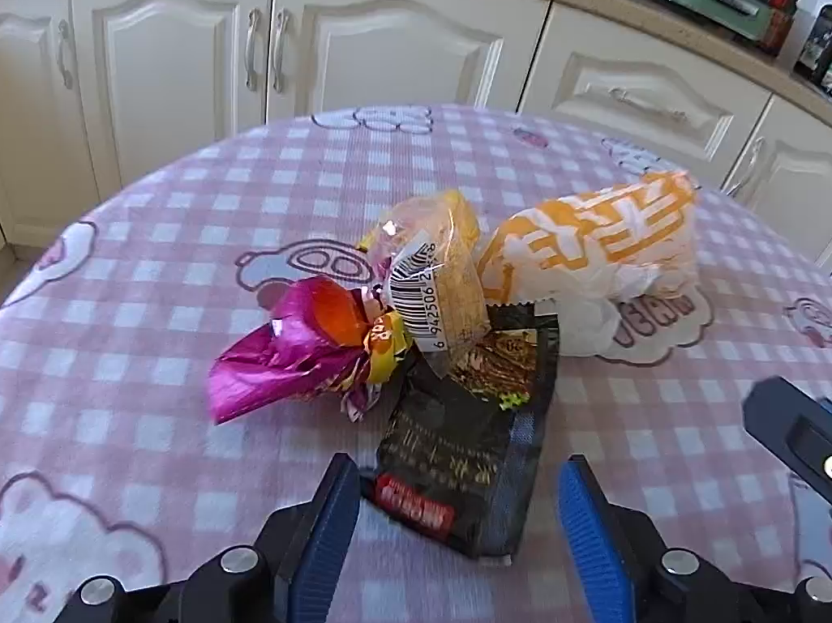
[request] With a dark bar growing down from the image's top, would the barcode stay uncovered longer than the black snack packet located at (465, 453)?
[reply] no
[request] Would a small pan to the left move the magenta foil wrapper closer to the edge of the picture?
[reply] no
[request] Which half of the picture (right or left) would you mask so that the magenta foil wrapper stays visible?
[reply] right
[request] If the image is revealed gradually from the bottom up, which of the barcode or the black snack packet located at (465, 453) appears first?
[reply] the black snack packet
